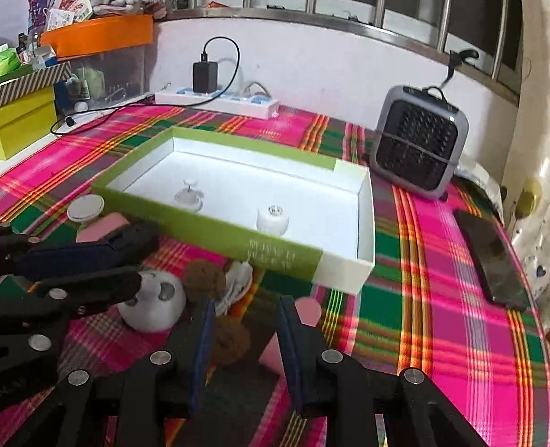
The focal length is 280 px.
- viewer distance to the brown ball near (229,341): 0.136 m
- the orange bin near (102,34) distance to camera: 0.370 m
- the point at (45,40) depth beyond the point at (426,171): 0.056 m
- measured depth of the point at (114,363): 0.128 m
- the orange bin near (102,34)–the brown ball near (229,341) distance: 0.591 m
